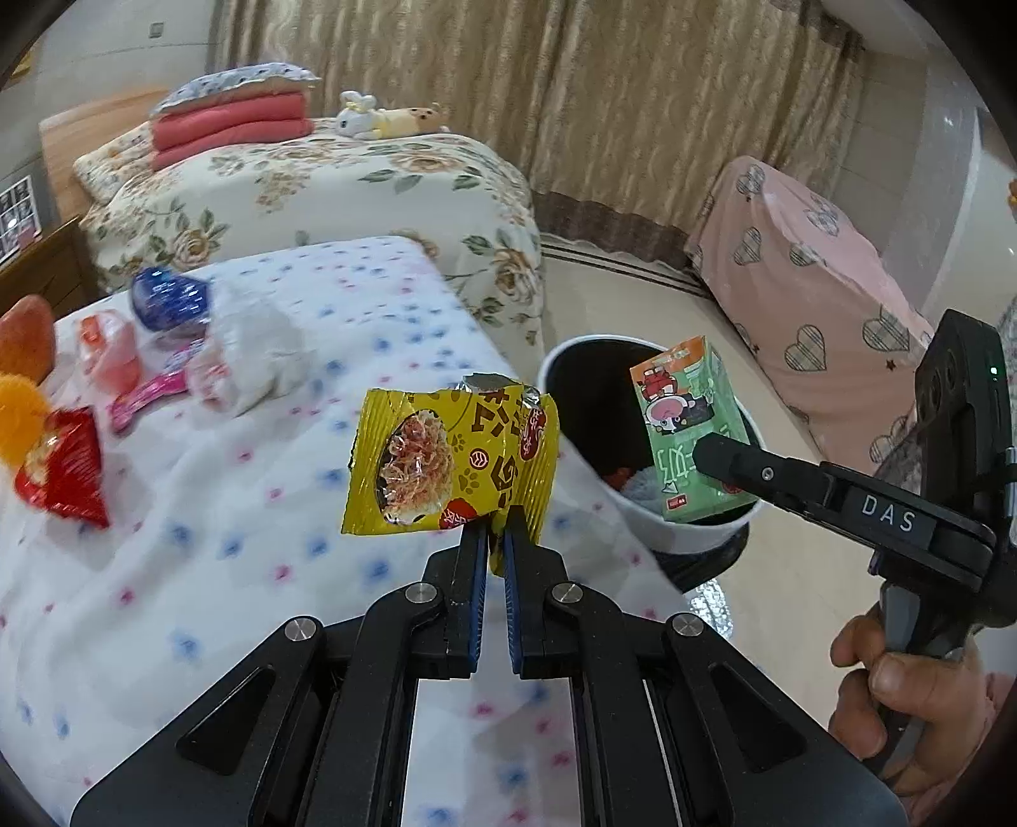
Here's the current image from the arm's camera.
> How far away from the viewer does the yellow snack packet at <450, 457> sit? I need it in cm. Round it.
10
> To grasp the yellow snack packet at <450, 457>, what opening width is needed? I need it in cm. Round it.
4
